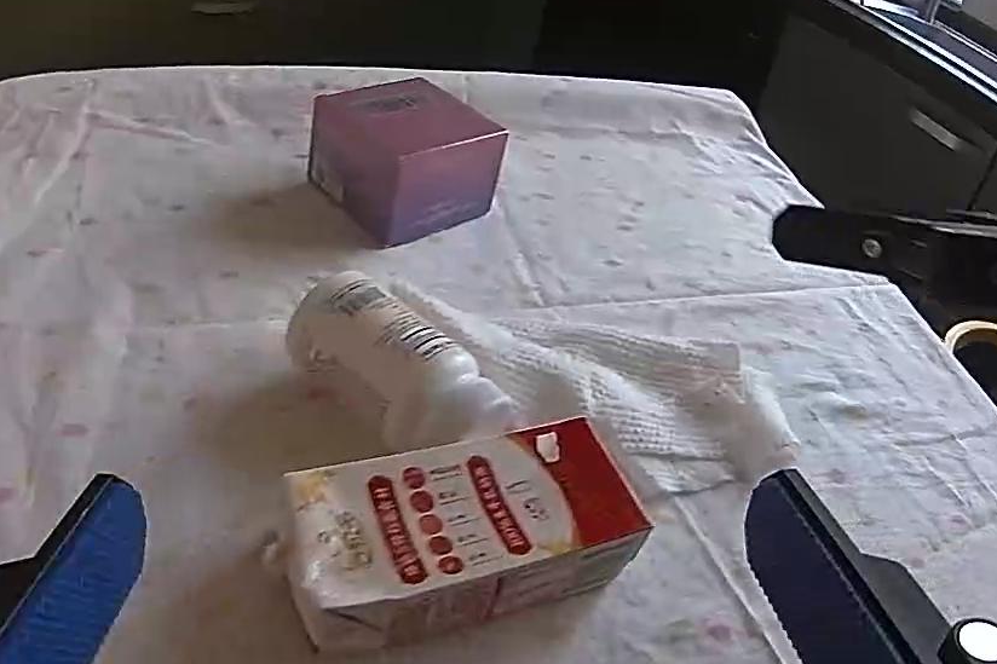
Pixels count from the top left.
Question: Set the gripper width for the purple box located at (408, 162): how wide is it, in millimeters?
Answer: The real width of the purple box located at (408, 162) is roughly 112 mm.

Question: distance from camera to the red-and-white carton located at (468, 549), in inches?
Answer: The camera sees the red-and-white carton located at (468, 549) at a depth of 9 in.

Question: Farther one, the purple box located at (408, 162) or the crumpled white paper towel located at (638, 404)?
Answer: Depth comparison of the purple box located at (408, 162) and the crumpled white paper towel located at (638, 404): the farther is the purple box.

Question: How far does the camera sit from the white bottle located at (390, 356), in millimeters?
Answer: Measured from the camera, the white bottle located at (390, 356) is 265 mm away.

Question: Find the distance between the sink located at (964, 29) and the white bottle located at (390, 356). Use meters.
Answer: The straight-line distance between the sink located at (964, 29) and the white bottle located at (390, 356) is 1.49 m.

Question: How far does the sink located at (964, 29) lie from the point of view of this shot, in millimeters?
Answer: In this image, the depth of the sink located at (964, 29) is roughly 1148 mm.

